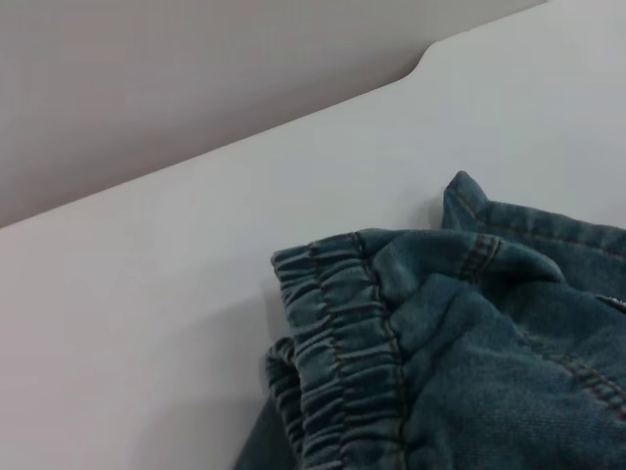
Could you work out the distance between the surface at (27,147) and the surface at (27,89) (cm)? A rough figure will do.
=> 4 cm
Could you work out the distance between the surface at (528,195) and the surface at (623,274) (cm)? A rough figure will do.
=> 9 cm
Could you work out the distance between the surface at (616,171) and the surface at (136,253) (cm)? A rough figure will do.
=> 31 cm
